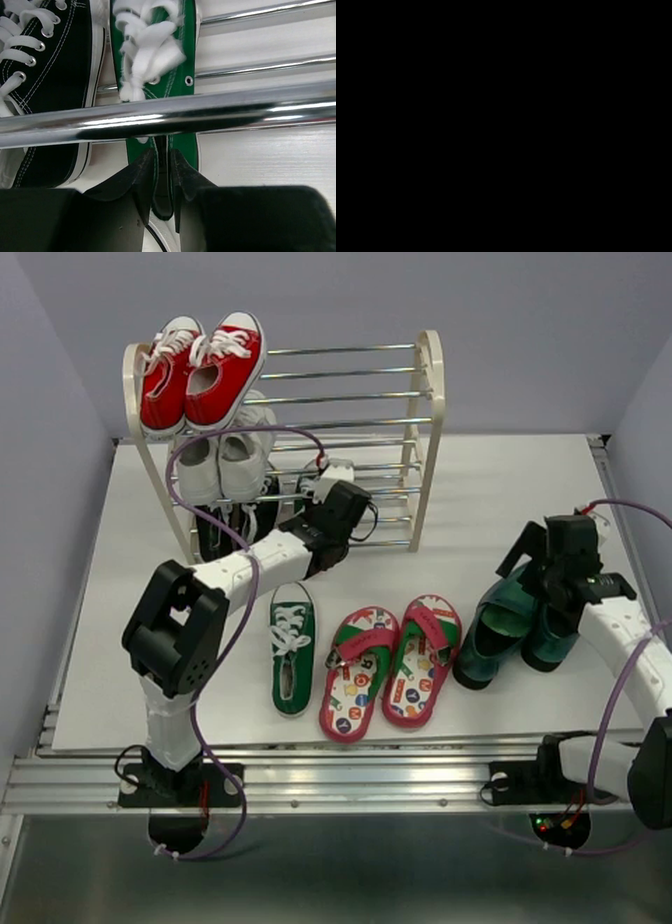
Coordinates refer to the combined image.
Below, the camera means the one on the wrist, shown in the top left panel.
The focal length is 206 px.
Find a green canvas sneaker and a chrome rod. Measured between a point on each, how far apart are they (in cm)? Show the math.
Green canvas sneaker: pixel (158, 52), depth ≈ 15.8 cm
Chrome rod: pixel (236, 107), depth ≈ 10.0 cm
Gap in the image plane ≈ 6.4 cm
Depth gap = 15.8 - 10.0 = 5.8 cm
Straight-line distance = sqrt(gap in the image plane^2 + depth gap^2) = sqrt(6.4^2 + 5.8^2) = 8.6 cm
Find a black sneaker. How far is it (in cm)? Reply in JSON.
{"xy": [53, 78], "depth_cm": 19.4}
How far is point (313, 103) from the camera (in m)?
0.095
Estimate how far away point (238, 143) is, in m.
0.231
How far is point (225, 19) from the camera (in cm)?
23.7
